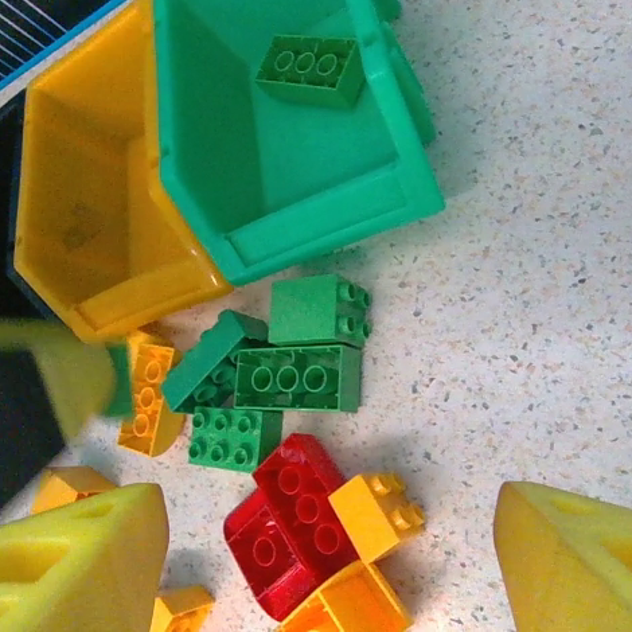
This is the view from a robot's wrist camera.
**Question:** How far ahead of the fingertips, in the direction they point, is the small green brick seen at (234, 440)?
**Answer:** 15.1cm forward.

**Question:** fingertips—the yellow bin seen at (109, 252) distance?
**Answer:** The fingertips are 32.0cm from the yellow bin.

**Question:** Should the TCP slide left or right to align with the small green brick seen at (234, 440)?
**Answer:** Left, that's it.

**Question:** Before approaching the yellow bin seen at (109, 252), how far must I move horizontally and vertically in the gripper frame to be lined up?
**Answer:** The sideways and vertical offset from the gripper's axis to the yellow bin seen at (109, 252) is 15.0cm left and 5.0cm down.

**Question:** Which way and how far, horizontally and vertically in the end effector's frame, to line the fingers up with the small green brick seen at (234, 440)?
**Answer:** It's 4.8cm left and 10.9cm down in the gripper's frame.

